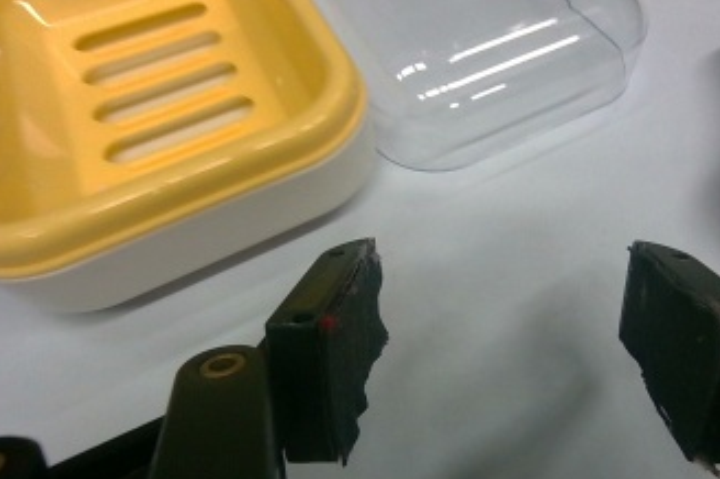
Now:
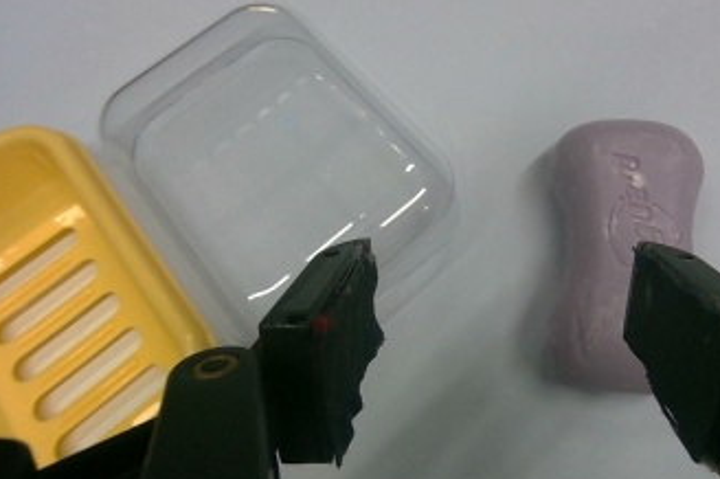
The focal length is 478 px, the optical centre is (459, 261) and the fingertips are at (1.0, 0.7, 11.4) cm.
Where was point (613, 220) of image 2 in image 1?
out of view
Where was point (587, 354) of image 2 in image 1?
out of view
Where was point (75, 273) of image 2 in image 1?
[196, 38]
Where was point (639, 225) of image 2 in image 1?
out of view
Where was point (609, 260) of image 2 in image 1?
out of view
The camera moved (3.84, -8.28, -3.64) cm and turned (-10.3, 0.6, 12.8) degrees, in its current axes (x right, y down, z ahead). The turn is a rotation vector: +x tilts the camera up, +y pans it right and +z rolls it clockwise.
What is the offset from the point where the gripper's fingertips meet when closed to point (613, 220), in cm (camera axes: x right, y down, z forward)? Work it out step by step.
Match in image 1: out of view, so can't triangulate
Depth ≈ 14.7 cm
Right of the camera = (x − centre x) × depth ÷ focal length = (613 − 459) × 14.7 ÷ 478 = 4.7 cm
Down from the camera = (y − centre y) × depth ÷ focal length = (220 − 261) × 14.7 ÷ 478 = -1.3 cm
Offset = (right, down, depth) − fingertips = (4.7, -1.3, 14.7) − (1.0, 0.7, 11.4) = (3.7, -2.0, 3.3) cm
Between the fingers? no
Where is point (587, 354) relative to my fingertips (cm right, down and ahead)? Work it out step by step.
Match in image 1: out of view, so can't triangulate
Depth ≈ 13.9 cm
Right of the camera = (x − centre x) × depth ÷ focal length = (587 − 459) × 13.9 ÷ 478 = 3.7 cm
Down from the camera = (y − centre y) × depth ÷ focal length = (354 − 261) × 13.9 ÷ 478 = 2.7 cm
Offset = (right, down, depth) − fingertips = (3.7, 2.7, 13.9) − (1.0, 0.7, 11.4) = (2.7, 2.0, 2.5) cm
Between the fingers? no
